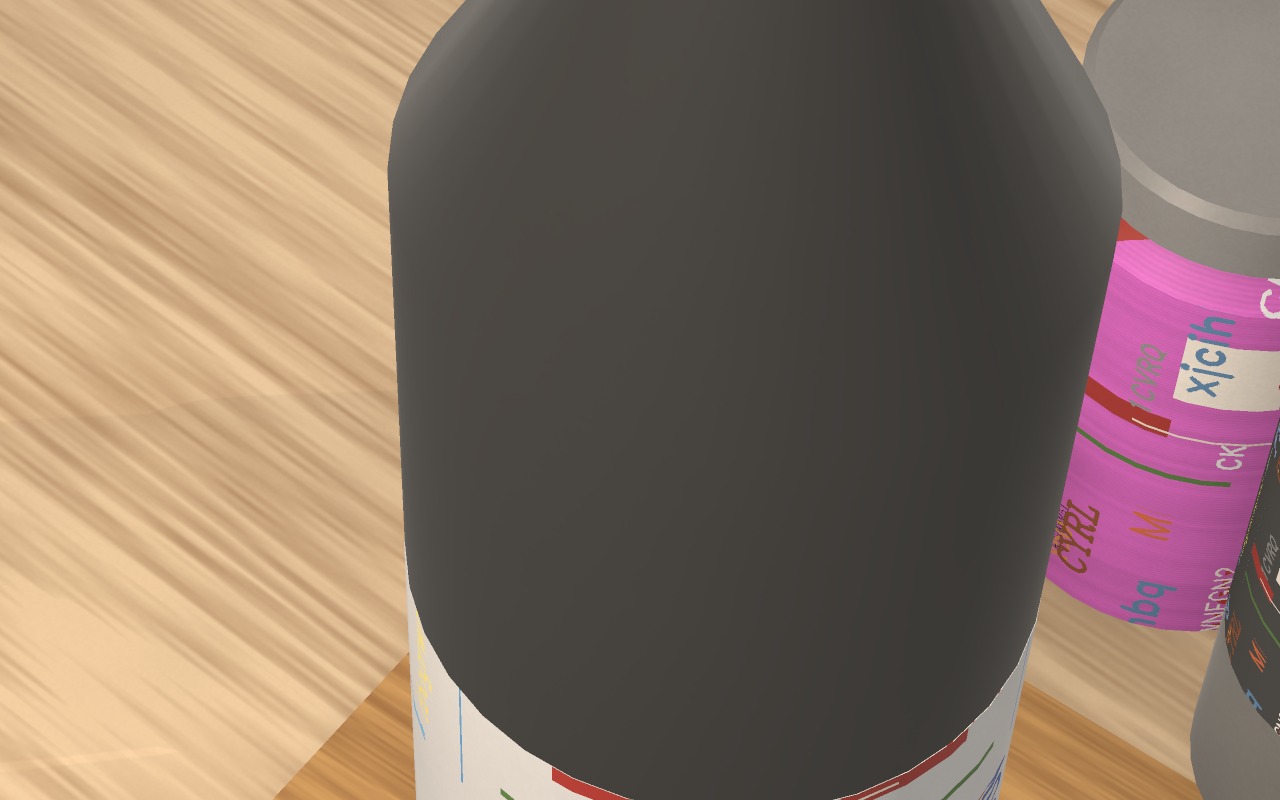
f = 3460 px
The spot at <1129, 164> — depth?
Roughly 57.0 cm from the viewpoint.
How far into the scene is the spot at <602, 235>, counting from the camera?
It's roughly 38.1 cm from the lens.
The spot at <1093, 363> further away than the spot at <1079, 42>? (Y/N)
N
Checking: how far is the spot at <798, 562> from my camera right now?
Around 40.4 cm.
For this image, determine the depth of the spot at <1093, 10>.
The camera is 75.5 cm from the spot at <1093, 10>.
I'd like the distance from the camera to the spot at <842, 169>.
37.4 cm.
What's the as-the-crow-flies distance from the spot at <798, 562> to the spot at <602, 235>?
Roughly 4.9 cm.
